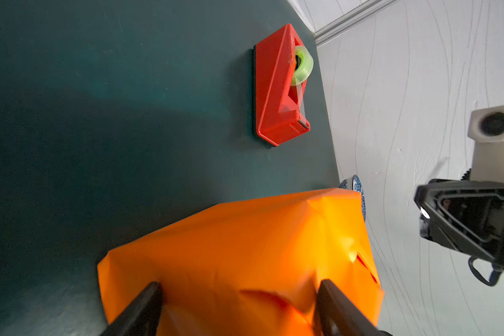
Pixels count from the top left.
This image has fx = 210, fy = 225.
Prompt: Check whether the red tape dispenser measures more than 100 mm from side to side. (yes/no)
Response: no

